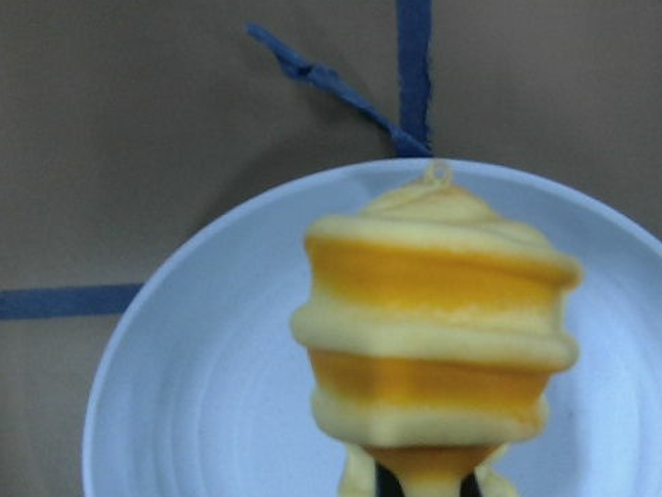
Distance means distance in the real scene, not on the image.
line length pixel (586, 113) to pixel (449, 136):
41 mm.
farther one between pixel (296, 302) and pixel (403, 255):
Pixel (296, 302).
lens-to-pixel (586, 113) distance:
183 mm.
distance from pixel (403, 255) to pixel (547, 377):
39 mm.
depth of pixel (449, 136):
189 mm.
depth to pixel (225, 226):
173 mm.
